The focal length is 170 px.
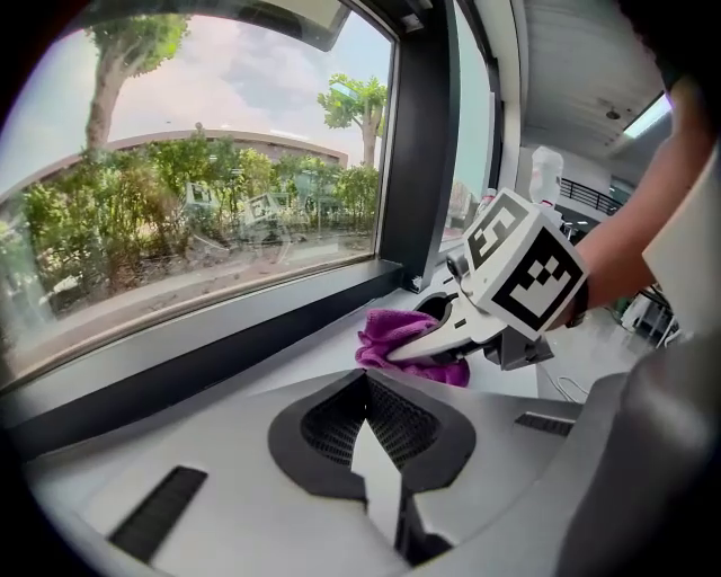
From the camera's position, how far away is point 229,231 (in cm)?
17.9

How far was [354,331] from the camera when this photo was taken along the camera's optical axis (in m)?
0.233

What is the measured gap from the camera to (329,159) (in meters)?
0.241

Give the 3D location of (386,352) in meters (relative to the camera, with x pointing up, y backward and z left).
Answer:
(-0.070, -0.176, -0.028)

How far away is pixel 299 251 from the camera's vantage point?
26.5 cm

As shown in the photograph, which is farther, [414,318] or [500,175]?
[500,175]

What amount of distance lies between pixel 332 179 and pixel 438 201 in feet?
0.628

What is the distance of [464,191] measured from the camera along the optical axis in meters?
0.842

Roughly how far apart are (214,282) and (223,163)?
148 millimetres

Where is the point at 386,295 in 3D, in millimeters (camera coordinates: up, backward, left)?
(-17, -335, -51)

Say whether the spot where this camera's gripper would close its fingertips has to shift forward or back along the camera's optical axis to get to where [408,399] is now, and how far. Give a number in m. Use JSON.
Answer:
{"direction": "back", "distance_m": 0.045}

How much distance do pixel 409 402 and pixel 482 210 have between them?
680 mm

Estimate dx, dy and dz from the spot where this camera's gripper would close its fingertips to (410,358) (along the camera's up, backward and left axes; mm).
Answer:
(-16, -45, -40)

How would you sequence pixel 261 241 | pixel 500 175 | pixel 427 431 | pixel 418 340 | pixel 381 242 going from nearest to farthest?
pixel 427 431 → pixel 418 340 → pixel 261 241 → pixel 381 242 → pixel 500 175

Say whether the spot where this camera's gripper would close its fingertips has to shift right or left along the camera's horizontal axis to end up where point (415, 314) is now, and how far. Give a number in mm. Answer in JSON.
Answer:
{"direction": "right", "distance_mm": 51}

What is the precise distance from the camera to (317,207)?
0.261 metres

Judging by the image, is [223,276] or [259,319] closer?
[259,319]

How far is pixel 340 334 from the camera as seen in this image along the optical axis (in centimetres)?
22.6

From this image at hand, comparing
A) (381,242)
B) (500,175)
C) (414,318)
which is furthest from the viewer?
(500,175)

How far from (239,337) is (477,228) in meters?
0.236

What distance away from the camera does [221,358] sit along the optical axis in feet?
0.429

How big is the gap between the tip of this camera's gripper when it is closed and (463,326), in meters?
0.079

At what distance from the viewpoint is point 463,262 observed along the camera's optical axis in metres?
0.134

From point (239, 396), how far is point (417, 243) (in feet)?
1.170

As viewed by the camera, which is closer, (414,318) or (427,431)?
(427,431)

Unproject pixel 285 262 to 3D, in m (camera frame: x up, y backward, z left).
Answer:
(0.040, -0.252, 0.118)

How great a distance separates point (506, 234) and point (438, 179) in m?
0.243
